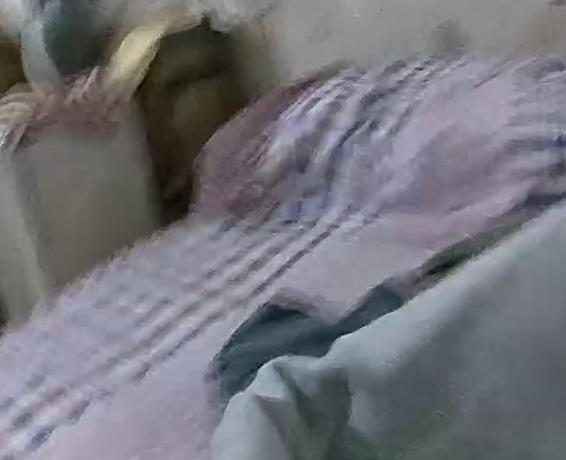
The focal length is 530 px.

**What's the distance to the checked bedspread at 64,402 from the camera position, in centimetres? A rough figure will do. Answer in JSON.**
{"value_cm": 52}

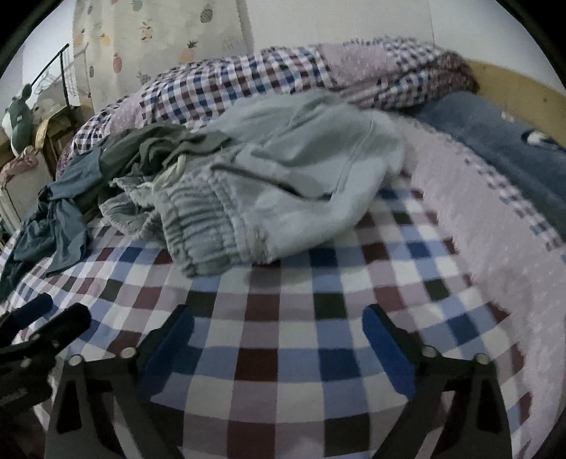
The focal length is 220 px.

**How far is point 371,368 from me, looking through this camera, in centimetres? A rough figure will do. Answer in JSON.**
{"value_cm": 11}

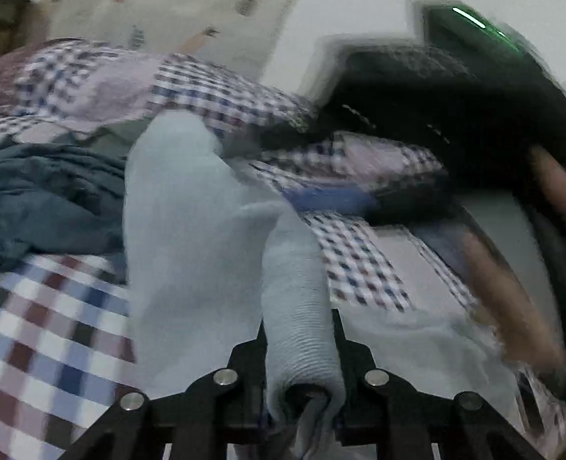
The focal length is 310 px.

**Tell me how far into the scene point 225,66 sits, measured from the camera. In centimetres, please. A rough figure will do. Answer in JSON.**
{"value_cm": 120}

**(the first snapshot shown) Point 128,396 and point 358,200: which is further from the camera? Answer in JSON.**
{"value": "point 358,200"}

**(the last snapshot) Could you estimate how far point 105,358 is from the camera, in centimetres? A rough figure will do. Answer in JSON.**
{"value_cm": 21}

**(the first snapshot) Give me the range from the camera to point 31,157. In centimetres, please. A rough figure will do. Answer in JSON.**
{"value_cm": 114}

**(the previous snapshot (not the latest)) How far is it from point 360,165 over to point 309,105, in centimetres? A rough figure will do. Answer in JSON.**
{"value_cm": 14}

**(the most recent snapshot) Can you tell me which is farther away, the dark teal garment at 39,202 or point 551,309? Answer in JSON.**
{"value": "dark teal garment at 39,202"}

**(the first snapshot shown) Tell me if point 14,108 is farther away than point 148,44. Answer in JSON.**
{"value": false}

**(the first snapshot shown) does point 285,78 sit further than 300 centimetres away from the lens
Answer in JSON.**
{"value": false}

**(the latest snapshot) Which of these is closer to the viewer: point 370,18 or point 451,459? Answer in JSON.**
{"value": "point 451,459"}

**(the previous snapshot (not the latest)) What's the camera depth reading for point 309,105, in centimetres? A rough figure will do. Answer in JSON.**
{"value_cm": 28}

